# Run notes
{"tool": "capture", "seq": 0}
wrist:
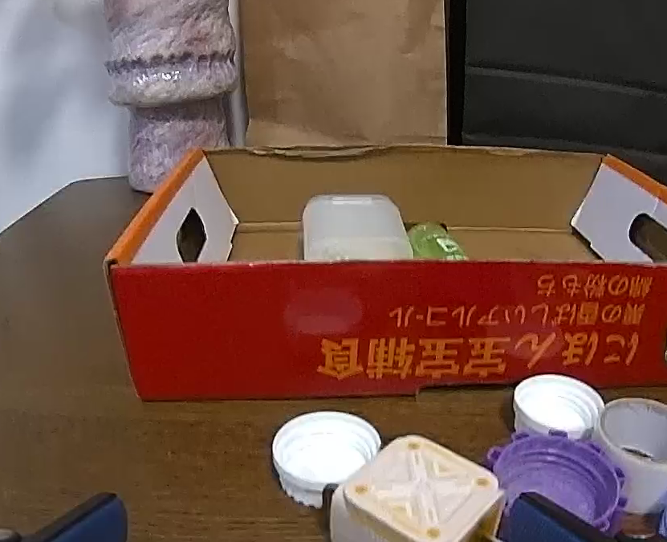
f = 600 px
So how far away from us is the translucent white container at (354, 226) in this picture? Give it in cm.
37.1 cm

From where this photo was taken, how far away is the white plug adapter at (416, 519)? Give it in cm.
16.4 cm

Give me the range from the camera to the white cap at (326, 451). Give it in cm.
21.8 cm

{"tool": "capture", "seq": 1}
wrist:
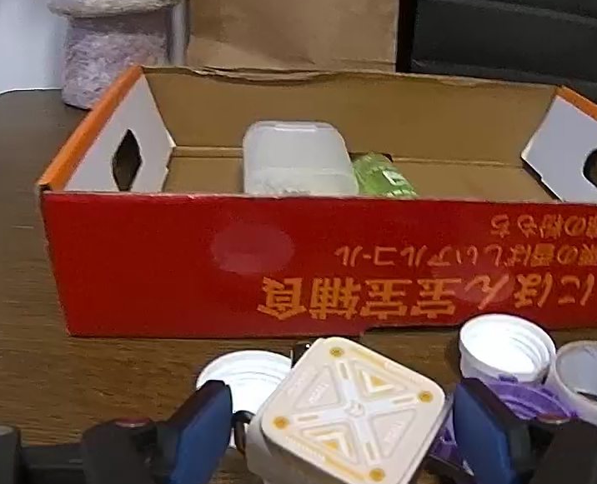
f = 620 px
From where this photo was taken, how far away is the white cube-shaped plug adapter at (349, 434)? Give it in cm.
14.0 cm

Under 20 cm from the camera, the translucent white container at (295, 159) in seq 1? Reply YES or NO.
NO

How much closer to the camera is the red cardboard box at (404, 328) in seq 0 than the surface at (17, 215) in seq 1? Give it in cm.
11.5 cm

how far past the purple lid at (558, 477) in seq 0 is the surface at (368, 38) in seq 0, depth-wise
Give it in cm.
36.2 cm

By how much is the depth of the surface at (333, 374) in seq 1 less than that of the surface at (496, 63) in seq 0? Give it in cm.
36.9 cm

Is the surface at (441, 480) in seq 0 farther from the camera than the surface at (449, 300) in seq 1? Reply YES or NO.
NO

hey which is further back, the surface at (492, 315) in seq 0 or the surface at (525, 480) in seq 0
The surface at (492, 315) in seq 0

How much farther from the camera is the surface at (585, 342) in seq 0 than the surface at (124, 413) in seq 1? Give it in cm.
3.7 cm

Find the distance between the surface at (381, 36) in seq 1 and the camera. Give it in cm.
57.0 cm

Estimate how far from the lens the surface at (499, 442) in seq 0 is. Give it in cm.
24.3 cm

